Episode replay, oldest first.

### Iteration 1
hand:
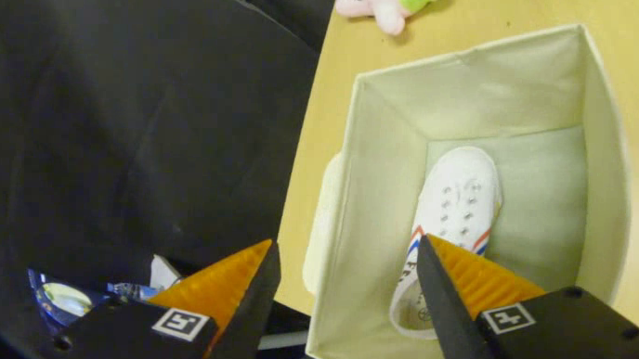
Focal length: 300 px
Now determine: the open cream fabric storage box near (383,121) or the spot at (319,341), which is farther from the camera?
the open cream fabric storage box near (383,121)
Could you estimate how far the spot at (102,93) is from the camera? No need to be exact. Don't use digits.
six hundred thirty-nine millimetres
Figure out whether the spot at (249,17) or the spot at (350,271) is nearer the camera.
the spot at (350,271)
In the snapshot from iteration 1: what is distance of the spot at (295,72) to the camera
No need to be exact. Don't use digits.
nine hundred forty-nine millimetres

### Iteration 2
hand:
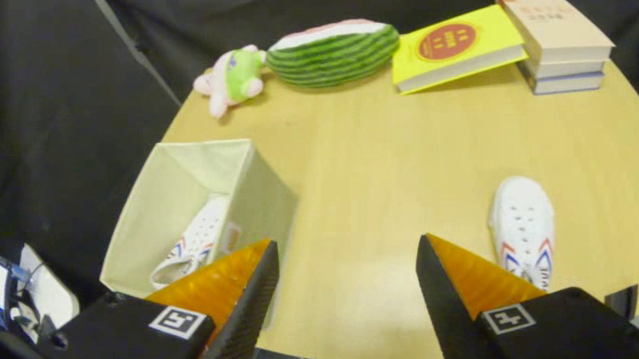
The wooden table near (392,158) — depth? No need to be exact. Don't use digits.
four hundred eighty-eight millimetres
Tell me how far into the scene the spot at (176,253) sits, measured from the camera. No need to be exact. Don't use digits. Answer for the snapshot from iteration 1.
eight hundred seventy-six millimetres
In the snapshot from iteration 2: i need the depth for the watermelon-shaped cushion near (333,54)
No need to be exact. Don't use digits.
five hundred thirty-eight millimetres
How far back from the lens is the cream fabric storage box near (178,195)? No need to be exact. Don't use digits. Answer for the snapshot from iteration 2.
four hundred ninety-nine millimetres
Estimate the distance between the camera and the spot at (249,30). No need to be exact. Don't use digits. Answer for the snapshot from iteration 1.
eight hundred thirteen millimetres
